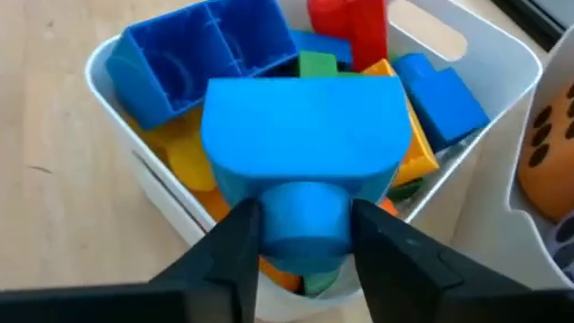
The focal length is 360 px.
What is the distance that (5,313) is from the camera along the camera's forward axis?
3.5cm

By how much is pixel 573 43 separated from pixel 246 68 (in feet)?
0.683

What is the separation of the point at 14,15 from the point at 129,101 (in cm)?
20.4

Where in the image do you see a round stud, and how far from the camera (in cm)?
(301,218), 9.8 cm

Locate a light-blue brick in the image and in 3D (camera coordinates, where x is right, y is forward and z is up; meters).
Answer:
(301,132), at (0.004, 0.109, 0.009)

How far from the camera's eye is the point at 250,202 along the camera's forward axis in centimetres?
10.2

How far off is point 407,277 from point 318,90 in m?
0.065

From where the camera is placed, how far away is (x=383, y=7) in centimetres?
18.5

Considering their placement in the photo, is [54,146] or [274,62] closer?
[274,62]

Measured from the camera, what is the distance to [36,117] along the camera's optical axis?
215 mm

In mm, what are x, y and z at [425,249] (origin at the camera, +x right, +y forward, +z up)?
(28, 74, -18)

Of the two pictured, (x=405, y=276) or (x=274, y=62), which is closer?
(x=405, y=276)

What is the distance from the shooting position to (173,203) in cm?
15.4

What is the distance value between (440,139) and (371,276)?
0.417 feet

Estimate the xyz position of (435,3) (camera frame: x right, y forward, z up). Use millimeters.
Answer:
(88, 216, 94)

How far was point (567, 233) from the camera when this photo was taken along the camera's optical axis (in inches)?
7.89

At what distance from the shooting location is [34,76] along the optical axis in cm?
23.1

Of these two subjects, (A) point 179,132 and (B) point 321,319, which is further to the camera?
(B) point 321,319

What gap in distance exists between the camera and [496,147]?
0.226 metres
